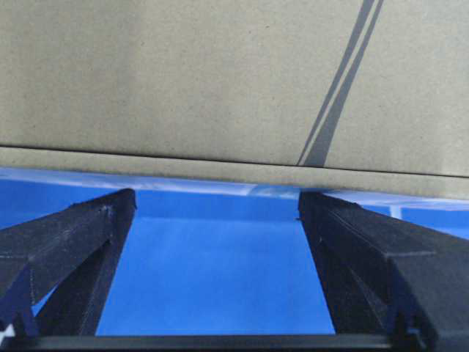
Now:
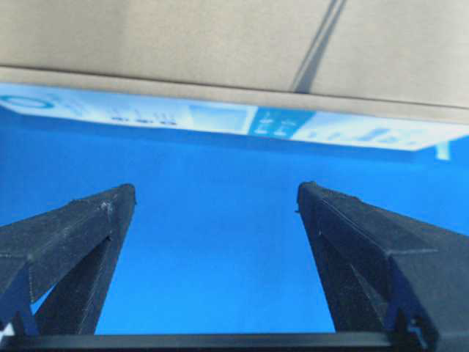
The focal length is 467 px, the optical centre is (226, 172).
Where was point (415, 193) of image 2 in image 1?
hidden
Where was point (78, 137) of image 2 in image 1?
hidden
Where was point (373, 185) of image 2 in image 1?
hidden
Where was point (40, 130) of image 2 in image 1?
hidden
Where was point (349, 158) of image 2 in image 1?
hidden
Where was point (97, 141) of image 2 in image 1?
hidden
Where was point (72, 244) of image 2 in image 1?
on the gripper
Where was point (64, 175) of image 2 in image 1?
hidden
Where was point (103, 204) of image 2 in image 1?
on the gripper
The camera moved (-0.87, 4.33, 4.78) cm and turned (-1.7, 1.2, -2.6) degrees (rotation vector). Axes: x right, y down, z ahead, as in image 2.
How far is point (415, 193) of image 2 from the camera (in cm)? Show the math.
Same point in image 1: hidden, so can't triangulate
Depth by eye ≈ 24.5 cm
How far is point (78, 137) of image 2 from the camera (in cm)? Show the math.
Same point in image 1: hidden, so can't triangulate
Depth by eye ≈ 24.6 cm
